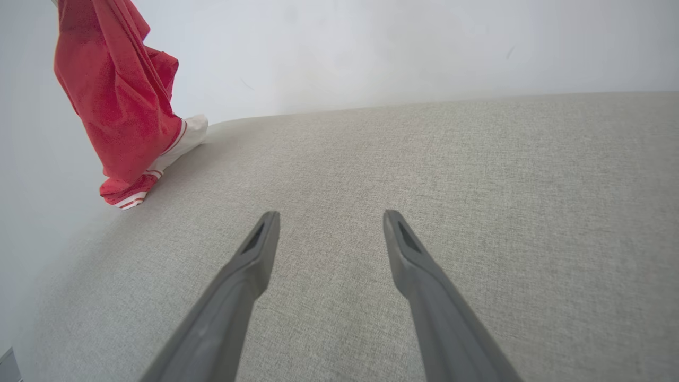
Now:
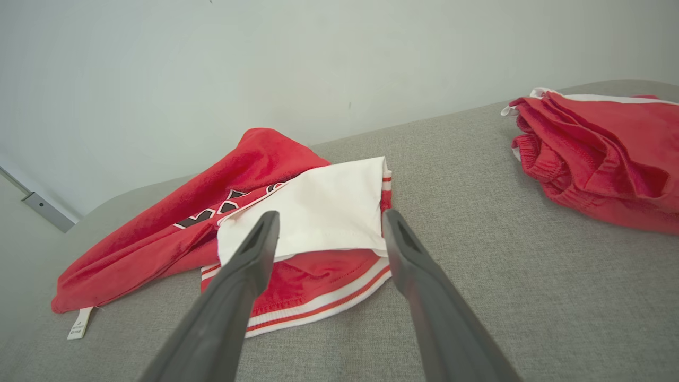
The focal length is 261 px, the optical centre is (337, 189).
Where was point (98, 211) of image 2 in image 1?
hidden
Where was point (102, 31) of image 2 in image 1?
out of view
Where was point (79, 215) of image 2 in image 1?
hidden
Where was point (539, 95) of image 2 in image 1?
out of view
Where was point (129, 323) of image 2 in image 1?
hidden
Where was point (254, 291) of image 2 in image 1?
on the gripper
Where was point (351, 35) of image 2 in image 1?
out of view
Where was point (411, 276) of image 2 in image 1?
on the gripper
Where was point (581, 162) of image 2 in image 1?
out of view
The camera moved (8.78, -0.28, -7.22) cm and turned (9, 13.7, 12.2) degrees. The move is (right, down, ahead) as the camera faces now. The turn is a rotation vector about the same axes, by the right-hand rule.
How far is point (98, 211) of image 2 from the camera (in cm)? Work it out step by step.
Match in image 1: hidden, so can't triangulate
Depth ≈ 49.4 cm
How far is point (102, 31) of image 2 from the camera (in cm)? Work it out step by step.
Match in image 1: out of view, so can't triangulate
Depth ≈ 48.6 cm
